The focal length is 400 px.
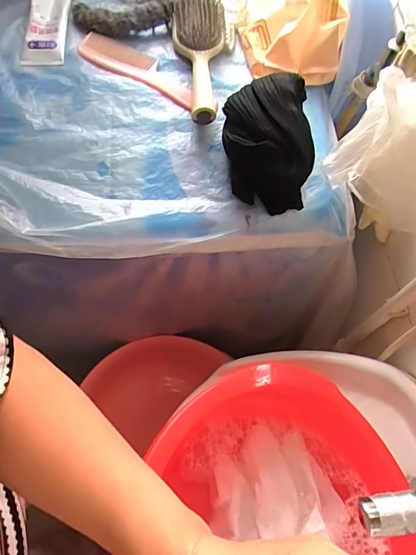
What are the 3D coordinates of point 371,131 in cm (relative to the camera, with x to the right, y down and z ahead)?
(16.1, -14.5, 39.6)

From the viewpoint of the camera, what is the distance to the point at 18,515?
1.281 ft

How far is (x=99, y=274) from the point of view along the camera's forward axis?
0.54 metres

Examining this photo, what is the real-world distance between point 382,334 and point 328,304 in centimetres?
9.3

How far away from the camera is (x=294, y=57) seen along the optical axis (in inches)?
20.41

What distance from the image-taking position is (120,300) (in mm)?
622

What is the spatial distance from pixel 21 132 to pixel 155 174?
176mm

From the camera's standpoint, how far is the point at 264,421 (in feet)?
1.76

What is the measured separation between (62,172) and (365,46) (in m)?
0.42

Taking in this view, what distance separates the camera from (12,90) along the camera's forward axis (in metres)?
0.50

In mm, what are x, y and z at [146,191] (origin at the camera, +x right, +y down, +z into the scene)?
(-74, -103, 477)

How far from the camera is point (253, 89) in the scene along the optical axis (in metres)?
0.45

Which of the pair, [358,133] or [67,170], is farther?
[67,170]

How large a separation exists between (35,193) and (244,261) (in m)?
0.27

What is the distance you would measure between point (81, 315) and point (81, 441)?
0.40m

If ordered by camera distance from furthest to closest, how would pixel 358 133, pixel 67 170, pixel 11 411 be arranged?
pixel 67 170 > pixel 358 133 > pixel 11 411

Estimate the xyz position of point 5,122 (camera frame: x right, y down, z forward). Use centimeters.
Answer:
(-25.5, -19.5, 48.7)

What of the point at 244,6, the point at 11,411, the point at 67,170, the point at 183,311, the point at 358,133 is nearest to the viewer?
the point at 11,411

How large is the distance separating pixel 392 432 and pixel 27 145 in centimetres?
59.6

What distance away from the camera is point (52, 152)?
47.8 centimetres

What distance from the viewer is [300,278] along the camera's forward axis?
0.60m

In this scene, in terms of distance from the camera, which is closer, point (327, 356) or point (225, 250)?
point (225, 250)

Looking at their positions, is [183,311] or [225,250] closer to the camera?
[225,250]
